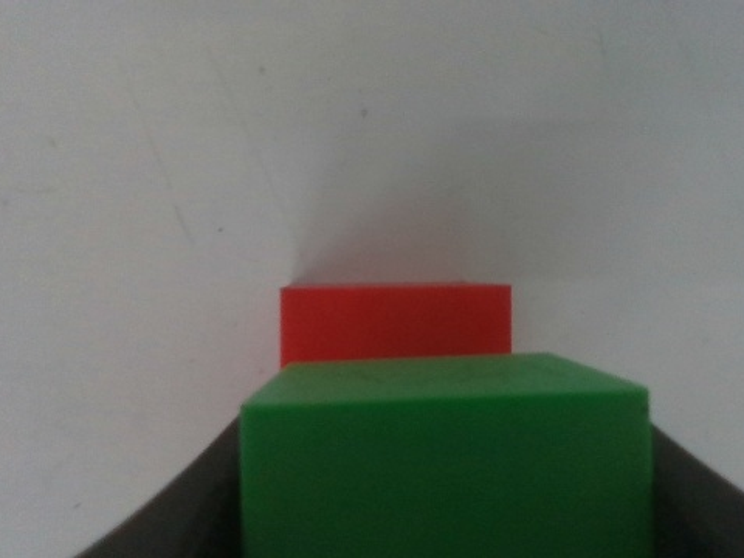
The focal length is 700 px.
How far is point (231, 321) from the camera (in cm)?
19.3
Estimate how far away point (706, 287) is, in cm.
20.7
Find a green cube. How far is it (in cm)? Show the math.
Position in the image: (442, 454)
Edge pixels: (241, 455), (651, 455)
Size in pixels = 651 - 241 = 410 px
True size ≈ 5.6 cm
Distance from the camera = focal length * true size / size in pixels = 700 * 5.6 / 410 = 9.6 cm
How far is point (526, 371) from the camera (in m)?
0.142
